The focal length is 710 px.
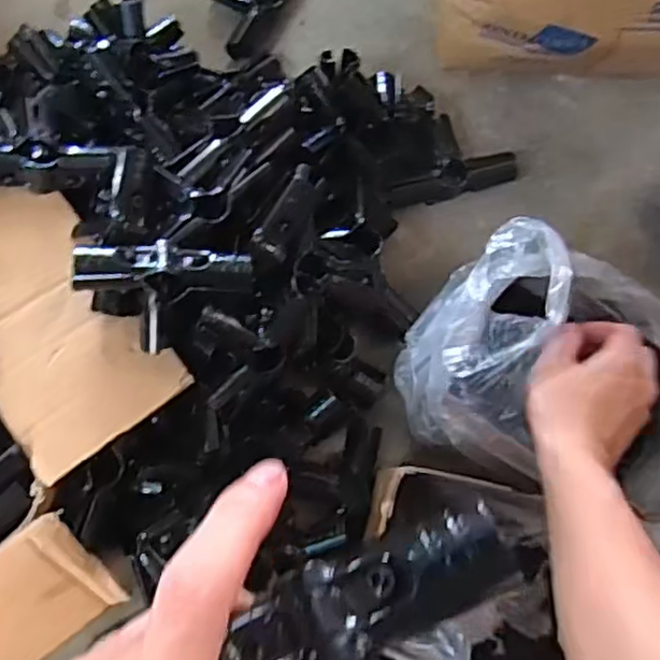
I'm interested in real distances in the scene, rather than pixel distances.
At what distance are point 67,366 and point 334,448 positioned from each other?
265mm

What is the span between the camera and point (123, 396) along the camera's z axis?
0.534 metres

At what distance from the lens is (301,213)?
22.09 inches

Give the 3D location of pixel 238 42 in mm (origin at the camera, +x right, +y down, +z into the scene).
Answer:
(-99, -310, 746)

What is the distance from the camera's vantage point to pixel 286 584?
0.811 ft

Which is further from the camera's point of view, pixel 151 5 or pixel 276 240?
pixel 151 5

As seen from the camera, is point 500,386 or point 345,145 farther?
point 345,145

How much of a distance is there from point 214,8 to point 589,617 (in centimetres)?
68.3

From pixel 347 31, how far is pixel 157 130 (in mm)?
285

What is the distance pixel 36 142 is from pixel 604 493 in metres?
0.495

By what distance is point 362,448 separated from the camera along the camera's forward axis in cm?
65.8

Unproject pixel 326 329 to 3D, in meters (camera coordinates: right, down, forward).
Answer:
(-0.004, -0.001, 0.585)

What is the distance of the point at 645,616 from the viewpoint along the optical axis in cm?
42.5

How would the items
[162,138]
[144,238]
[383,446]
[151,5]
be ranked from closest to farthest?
[144,238]
[162,138]
[383,446]
[151,5]

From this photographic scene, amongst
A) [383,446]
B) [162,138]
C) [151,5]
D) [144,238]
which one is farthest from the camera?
[151,5]

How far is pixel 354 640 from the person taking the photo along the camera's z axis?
0.775 feet

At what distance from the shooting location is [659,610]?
425 mm

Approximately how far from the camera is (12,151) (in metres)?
0.540

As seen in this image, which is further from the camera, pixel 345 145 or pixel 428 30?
pixel 428 30

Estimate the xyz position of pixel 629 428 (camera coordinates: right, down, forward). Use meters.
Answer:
(0.218, 0.071, 0.563)

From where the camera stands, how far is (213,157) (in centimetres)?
58.9

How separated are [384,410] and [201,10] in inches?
18.99

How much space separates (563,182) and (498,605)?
410mm
